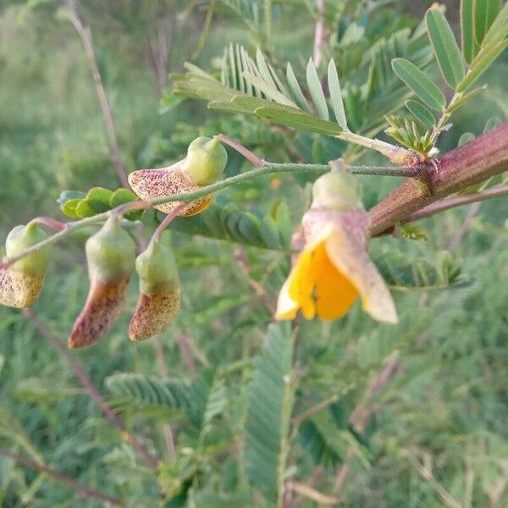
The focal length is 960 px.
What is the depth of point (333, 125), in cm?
14.2
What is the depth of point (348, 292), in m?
0.134
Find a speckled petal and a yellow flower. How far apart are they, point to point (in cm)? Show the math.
Speckled petal: pixel (360, 268), depth ~ 12.5 cm
Yellow flower: pixel (334, 268), depth ~ 13.2 cm
Difference across the image ~ 0.3 cm
Depth difference = 13.2 - 12.5 = 0.7 cm
Straight-line distance = sqrt(difference across the image**2 + depth difference**2) = sqrt(0.3**2 + 0.7**2) = 0.8 cm
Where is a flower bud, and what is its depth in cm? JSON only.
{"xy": [104, 282], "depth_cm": 13.8}
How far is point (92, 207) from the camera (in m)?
0.158
